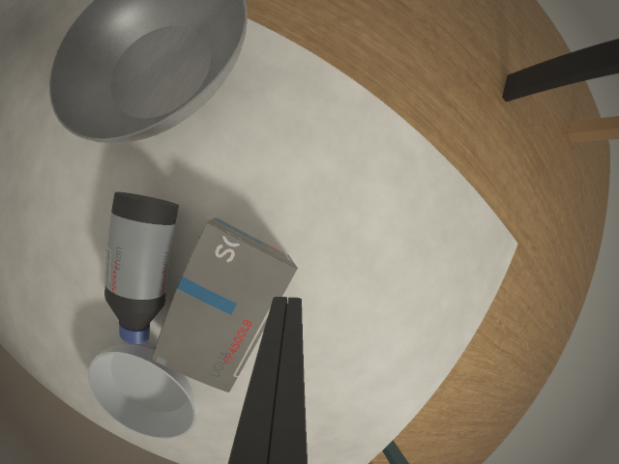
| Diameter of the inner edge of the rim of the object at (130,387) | 121 millimetres |
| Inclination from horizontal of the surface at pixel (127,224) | 1° |
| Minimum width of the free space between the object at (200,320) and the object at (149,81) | 73 millimetres |
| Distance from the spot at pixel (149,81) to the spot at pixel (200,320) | 219 millimetres |
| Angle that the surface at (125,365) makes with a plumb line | 90° |
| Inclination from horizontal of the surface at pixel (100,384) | 75° |
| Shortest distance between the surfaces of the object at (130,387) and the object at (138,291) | 17 millimetres |
